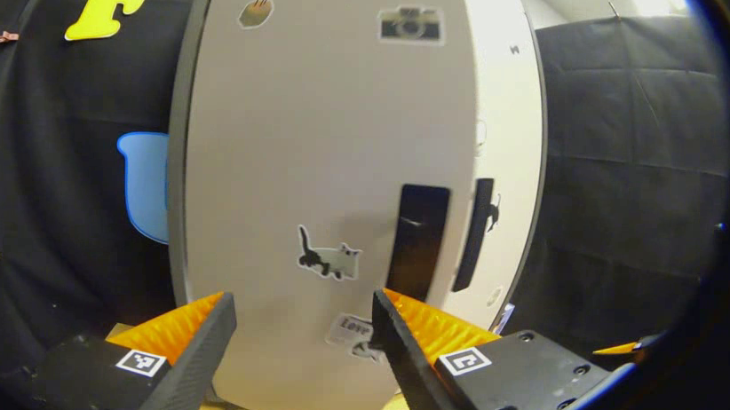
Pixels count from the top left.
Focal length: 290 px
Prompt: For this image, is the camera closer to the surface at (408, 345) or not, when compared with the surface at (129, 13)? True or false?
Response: true

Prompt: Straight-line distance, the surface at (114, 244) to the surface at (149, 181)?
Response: 21.0 cm

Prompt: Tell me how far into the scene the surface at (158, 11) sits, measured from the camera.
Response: 40.6 cm

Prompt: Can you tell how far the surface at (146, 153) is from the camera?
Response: 48.9 cm

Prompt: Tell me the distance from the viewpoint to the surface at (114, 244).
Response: 47.7 cm

